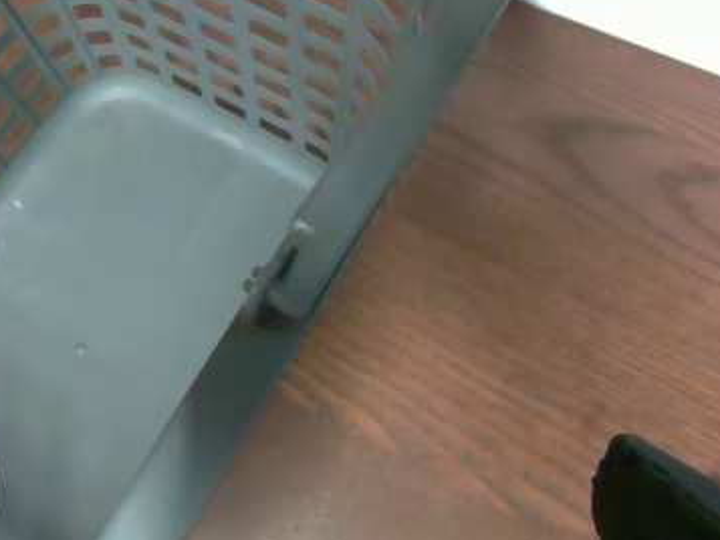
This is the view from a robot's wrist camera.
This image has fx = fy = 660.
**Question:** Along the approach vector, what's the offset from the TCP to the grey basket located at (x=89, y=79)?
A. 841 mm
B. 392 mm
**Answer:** B

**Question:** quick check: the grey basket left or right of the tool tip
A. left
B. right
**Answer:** A

